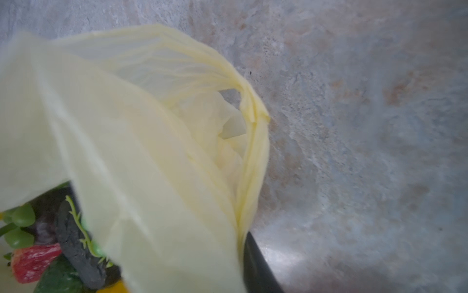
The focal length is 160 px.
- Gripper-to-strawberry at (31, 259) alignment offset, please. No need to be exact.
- 205mm left / 90mm down
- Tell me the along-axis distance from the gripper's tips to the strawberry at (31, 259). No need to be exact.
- 41mm
